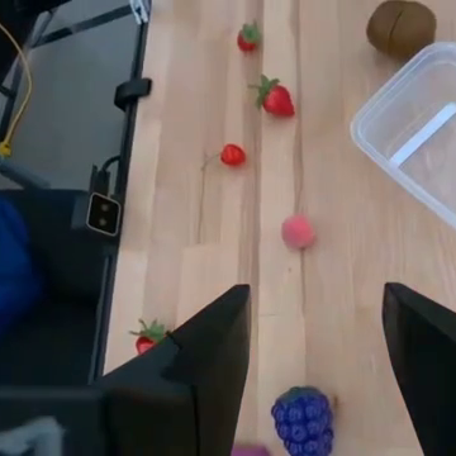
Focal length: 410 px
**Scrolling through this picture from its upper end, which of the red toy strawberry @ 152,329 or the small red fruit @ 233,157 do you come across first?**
the small red fruit

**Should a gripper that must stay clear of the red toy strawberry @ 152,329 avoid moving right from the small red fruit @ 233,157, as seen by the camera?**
no

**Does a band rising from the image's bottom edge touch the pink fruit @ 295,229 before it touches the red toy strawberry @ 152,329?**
no

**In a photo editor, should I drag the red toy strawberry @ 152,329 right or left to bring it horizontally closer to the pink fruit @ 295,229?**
right

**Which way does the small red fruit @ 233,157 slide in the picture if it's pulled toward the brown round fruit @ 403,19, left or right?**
right

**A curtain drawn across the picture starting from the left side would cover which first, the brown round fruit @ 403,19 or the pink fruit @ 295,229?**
the pink fruit

